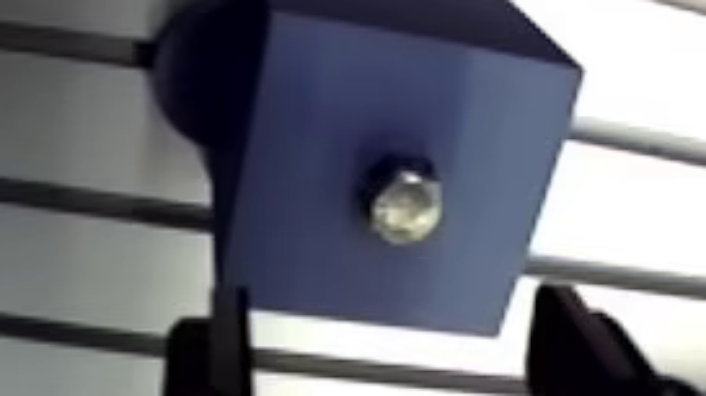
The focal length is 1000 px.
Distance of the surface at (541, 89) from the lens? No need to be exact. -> 22 cm
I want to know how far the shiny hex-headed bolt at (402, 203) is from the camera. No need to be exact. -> 23 cm
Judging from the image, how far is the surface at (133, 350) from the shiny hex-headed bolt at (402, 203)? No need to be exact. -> 14 cm
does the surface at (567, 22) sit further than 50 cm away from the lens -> no
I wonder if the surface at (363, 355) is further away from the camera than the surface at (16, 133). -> yes
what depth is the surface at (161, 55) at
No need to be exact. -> 27 cm
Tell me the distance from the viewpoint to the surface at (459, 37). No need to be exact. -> 22 cm
